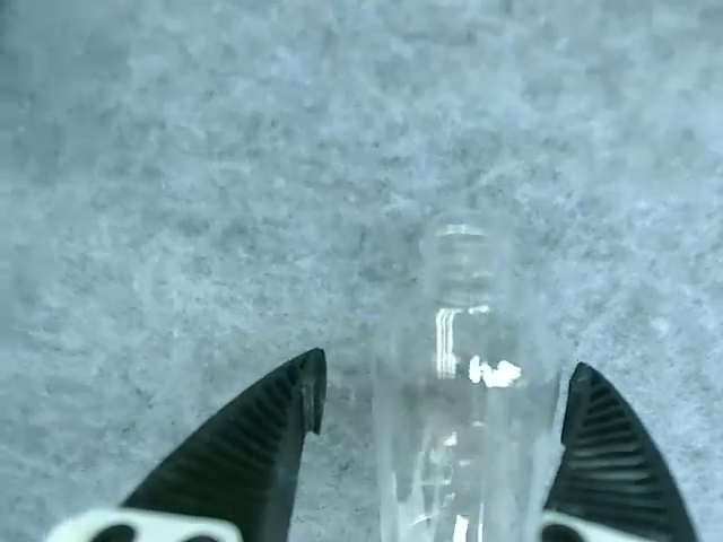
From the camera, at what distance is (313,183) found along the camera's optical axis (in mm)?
117

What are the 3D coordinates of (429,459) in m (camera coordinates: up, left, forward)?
(-0.054, -0.016, 0.146)

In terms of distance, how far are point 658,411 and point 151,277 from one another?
0.464 ft

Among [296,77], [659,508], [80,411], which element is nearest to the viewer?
[659,508]

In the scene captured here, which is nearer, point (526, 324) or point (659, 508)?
point (659, 508)

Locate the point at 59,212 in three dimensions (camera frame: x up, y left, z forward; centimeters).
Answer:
(1.4, 7.6, 12.4)

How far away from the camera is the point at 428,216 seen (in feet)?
0.392

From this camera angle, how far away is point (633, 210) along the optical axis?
116 millimetres

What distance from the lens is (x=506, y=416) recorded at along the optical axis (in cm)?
13.8

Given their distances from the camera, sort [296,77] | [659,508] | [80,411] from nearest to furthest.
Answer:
[659,508] < [296,77] < [80,411]

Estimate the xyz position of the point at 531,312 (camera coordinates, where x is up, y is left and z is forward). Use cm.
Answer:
(-1.0, -4.0, 12.9)

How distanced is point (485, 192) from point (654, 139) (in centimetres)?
3.7

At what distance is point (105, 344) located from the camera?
142mm

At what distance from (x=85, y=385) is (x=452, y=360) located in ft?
0.352

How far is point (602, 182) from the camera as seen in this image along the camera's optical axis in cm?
11.4

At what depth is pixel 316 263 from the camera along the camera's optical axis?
0.126 meters

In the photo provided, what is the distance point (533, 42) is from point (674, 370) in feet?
0.305

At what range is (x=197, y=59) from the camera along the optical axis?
10.7 cm

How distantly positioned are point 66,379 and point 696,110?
0.175 m

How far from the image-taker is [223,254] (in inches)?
4.99

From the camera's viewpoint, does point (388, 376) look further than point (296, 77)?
Yes

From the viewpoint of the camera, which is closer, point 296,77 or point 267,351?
point 296,77

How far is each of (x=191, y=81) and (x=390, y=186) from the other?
0.158 feet
